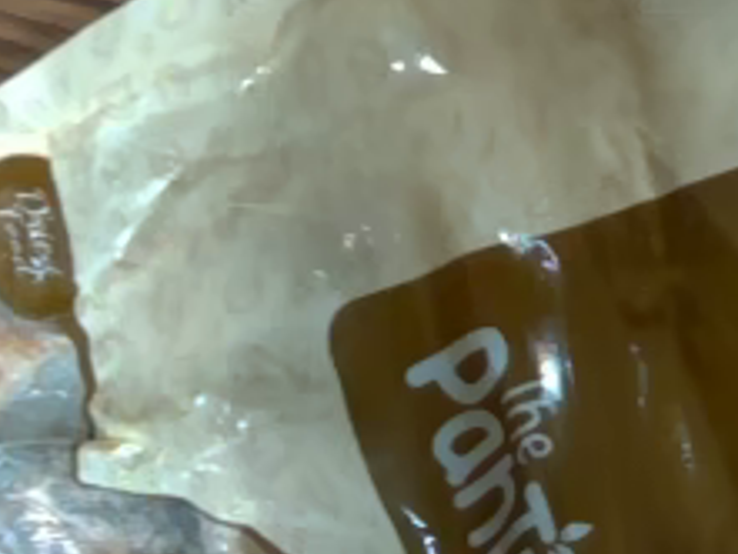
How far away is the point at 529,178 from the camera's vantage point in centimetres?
12.1

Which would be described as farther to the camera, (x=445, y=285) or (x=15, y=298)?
(x=15, y=298)

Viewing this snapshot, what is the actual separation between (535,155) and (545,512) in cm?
4.6

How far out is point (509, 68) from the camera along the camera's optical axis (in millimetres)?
120

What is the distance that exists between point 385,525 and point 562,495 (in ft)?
0.076

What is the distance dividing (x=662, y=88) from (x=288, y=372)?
0.182 feet

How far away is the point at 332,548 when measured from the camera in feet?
0.453

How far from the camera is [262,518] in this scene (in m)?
0.144

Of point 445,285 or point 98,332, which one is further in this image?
point 98,332

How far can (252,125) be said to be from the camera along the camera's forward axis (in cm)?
12.8

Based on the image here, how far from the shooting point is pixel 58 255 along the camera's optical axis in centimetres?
15.4

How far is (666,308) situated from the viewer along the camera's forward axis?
130mm

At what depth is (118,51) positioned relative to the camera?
0.138 metres

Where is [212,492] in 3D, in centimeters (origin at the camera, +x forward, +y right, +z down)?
(14.6, -2.1, 2.9)

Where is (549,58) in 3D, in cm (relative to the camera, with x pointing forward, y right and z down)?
(12.1, 2.0, -2.5)

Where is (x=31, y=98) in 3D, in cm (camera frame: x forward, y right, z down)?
(15.1, -4.6, -2.4)

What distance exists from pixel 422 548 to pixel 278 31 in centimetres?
6.4

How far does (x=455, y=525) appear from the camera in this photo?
129 millimetres

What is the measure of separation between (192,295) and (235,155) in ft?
0.060

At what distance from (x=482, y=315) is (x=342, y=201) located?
21 millimetres

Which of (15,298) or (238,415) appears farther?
(15,298)
